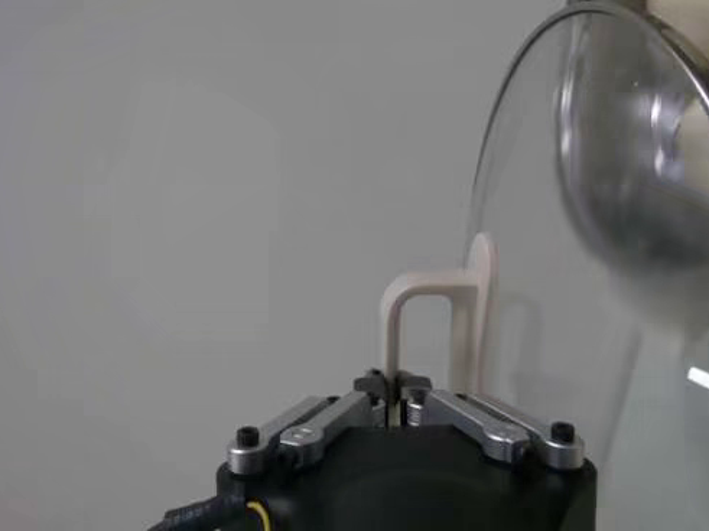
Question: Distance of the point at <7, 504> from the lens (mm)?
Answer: Its depth is about 650 millimetres.

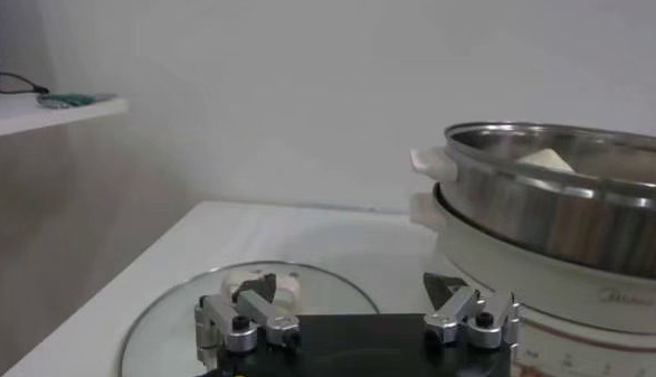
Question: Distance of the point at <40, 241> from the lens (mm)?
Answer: Its depth is about 859 millimetres.

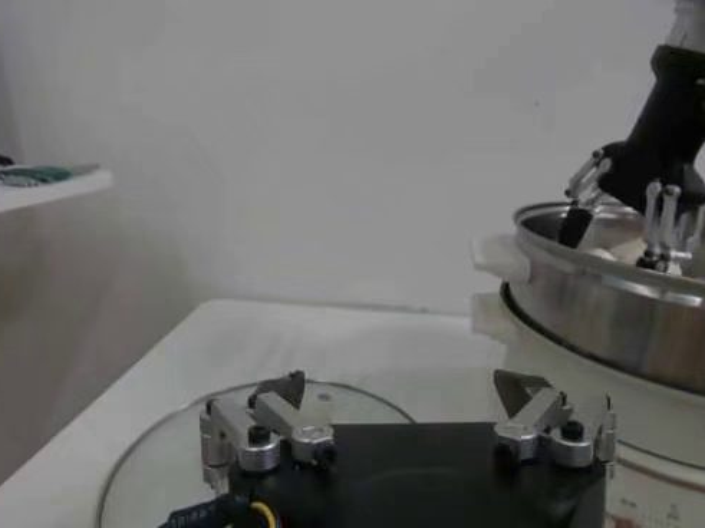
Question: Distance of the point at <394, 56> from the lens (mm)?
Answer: Its depth is about 650 millimetres.

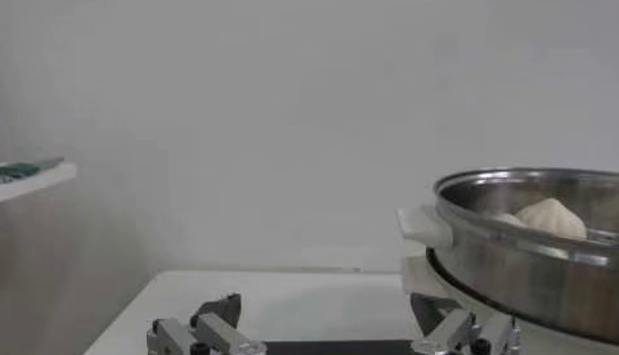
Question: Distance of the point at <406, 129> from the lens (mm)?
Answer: Its depth is about 702 millimetres.

